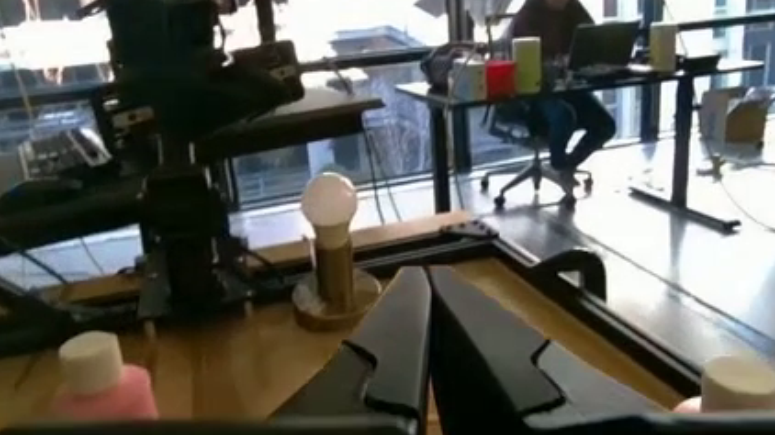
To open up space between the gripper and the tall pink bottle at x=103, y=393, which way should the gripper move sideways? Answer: Right
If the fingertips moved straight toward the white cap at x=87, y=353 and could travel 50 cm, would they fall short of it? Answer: Nope
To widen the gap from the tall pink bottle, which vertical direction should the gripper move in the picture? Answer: Up
